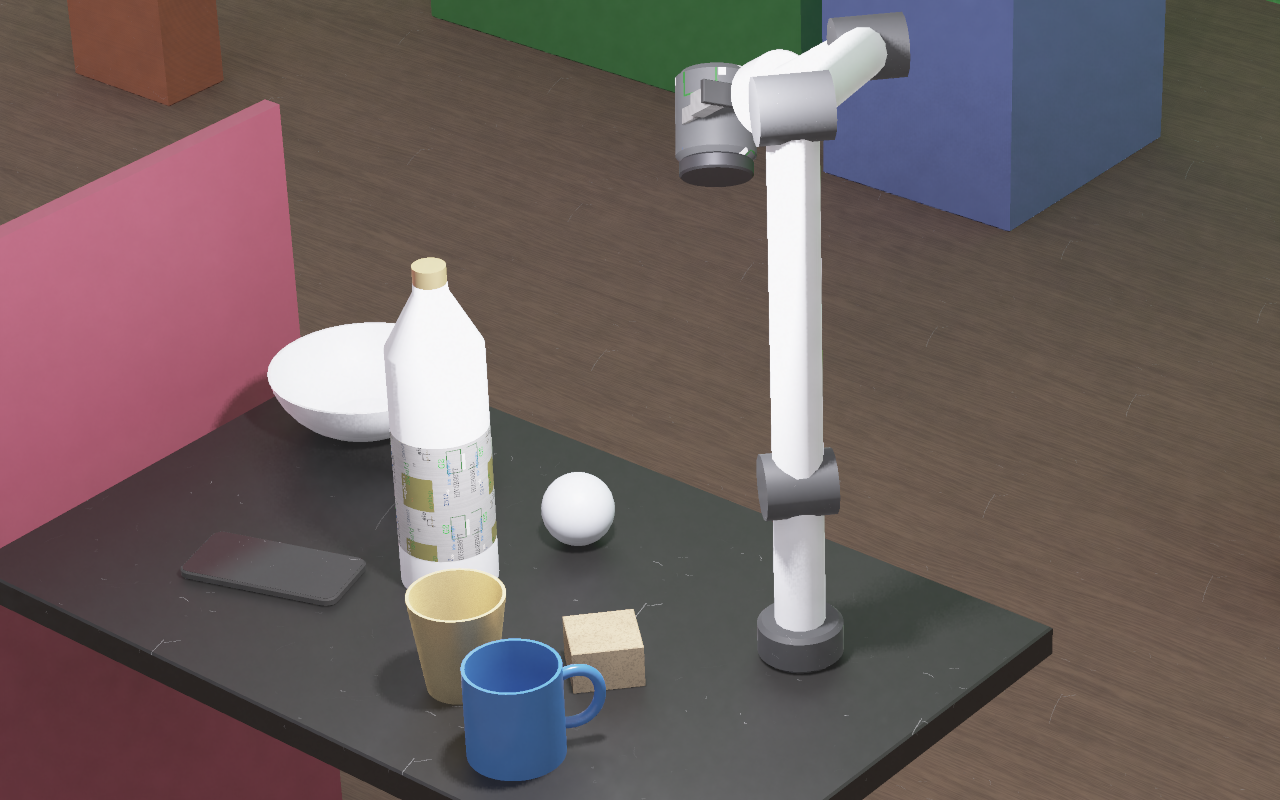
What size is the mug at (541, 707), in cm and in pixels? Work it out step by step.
True size ≈ 12.1 cm
Opposite edges: (464, 713), (603, 703)
Size in the image = √((603 − 464)² + (713 − 703)²) = 139 px
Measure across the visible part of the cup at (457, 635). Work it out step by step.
True size ≈ 7.5 cm
Opposite edges: (416, 646), (502, 624)
Size in the image = √((502 − 416)² + (646 − 624)²) = 89 px
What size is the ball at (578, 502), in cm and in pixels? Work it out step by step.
True size ≈ 6.6 cm
Opposite edges: (578, 472), (578, 545)
Size in the image = 545 − 472 = 73 px
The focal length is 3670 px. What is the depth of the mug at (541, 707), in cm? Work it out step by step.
Depth = focal length × true size ÷ size in the image = 3670 × 12.1 ÷ 139 = 319.5 cm
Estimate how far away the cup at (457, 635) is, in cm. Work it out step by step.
Depth = focal length × true size ÷ size in the image = 3670 × 7.5 ÷ 89 = 309.3 cm
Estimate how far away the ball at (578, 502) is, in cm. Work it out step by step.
Depth = focal length × true size ÷ size in the image = 3670 × 6.6 ÷ 73 = 331.8 cm
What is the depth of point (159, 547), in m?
3.348
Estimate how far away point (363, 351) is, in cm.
359.3
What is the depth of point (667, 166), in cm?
544.9
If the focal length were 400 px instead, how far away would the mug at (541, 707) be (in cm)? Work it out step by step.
Depth = focal length × true size ÷ size in the image = 400 × 12.1 ÷ 139 = 34.8 cm
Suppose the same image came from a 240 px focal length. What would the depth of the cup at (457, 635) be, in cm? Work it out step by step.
Depth = focal length × true size ÷ size in the image = 240 × 7.5 ÷ 89 = 20.2 cm
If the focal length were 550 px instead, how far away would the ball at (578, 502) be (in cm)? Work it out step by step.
Depth = focal length × true size ÷ size in the image = 550 × 6.6 ÷ 73 = 49.7 cm
